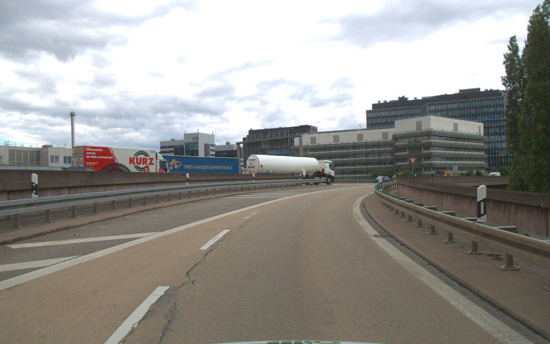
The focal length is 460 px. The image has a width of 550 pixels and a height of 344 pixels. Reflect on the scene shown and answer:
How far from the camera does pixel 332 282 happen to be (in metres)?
6.61

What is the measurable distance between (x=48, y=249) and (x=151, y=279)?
337 cm

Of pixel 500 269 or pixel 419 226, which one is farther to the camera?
pixel 419 226

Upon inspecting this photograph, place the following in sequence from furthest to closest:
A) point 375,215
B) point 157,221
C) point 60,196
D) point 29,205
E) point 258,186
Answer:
point 258,186 > point 375,215 > point 157,221 > point 60,196 > point 29,205

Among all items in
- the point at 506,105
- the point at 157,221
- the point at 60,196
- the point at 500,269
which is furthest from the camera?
the point at 506,105

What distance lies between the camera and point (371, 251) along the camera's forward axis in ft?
30.2

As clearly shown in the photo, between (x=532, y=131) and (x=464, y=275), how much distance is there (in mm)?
29847

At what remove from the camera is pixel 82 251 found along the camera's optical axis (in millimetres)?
8557

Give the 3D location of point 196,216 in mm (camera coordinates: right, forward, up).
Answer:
(-2744, 15262, -1496)

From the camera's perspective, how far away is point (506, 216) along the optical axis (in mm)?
9271

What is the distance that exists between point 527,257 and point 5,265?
7508 millimetres

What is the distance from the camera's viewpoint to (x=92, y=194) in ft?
45.2

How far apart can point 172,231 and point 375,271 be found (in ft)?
19.5

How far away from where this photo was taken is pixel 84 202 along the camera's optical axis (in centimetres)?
1335

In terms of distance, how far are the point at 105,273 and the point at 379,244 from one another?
5720 mm

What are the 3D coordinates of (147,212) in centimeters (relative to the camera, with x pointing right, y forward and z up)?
(-469, 1646, -146)

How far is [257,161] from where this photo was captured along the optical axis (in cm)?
5175

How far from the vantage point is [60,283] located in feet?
20.0

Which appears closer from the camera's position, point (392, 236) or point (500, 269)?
point (500, 269)

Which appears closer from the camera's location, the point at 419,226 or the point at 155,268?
the point at 155,268

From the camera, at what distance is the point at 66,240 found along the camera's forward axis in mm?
9802

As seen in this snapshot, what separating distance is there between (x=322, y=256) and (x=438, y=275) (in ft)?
7.25

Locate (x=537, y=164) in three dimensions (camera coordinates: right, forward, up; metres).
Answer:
(17.40, 31.21, 0.33)
